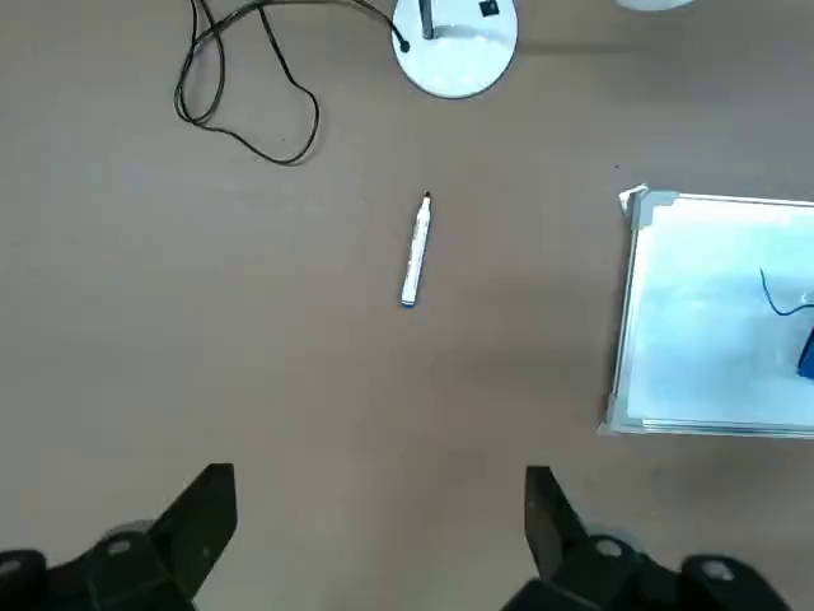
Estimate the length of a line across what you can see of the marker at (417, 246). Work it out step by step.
Real size ≈ 13.7 cm
Edges: (406, 307), (428, 192)
Apparent size = √((428 − 406)² + (307 − 192)²) = 117 px
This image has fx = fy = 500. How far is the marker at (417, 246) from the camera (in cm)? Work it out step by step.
Depth = focal length × real size / apparent size = 500 × 13.7 / 117 = 58.5 cm
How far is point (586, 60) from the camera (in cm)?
55.6
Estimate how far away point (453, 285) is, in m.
0.595
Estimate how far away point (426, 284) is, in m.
0.594
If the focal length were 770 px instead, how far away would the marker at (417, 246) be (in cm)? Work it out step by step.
Depth = focal length × real size / apparent size = 770 × 13.7 / 117 = 90.2 cm
